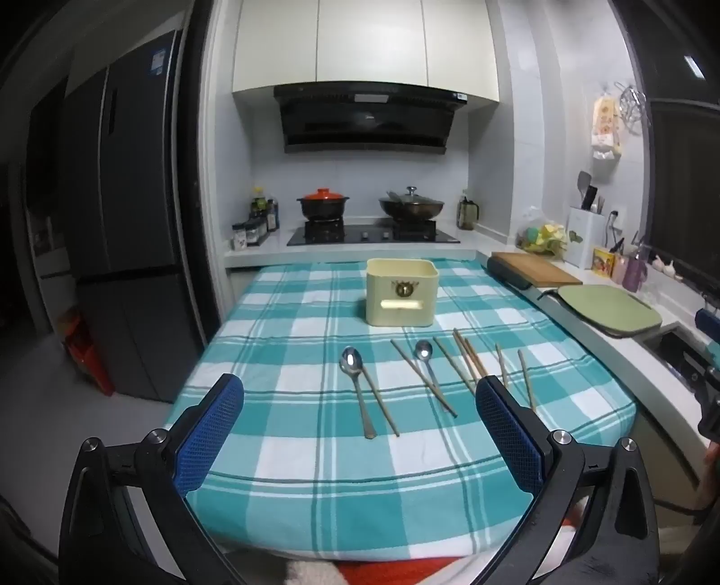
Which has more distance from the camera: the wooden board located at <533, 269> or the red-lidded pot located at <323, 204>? The red-lidded pot.
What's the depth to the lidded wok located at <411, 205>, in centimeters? Approximately 115.0 cm.
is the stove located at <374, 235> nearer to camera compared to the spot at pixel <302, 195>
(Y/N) Y.
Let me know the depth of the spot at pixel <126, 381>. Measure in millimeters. Approximately 1164 mm.
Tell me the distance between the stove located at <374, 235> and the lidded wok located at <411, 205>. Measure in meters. Approximately 0.216 m.
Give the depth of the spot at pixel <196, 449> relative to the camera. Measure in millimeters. Approximately 67 mm.
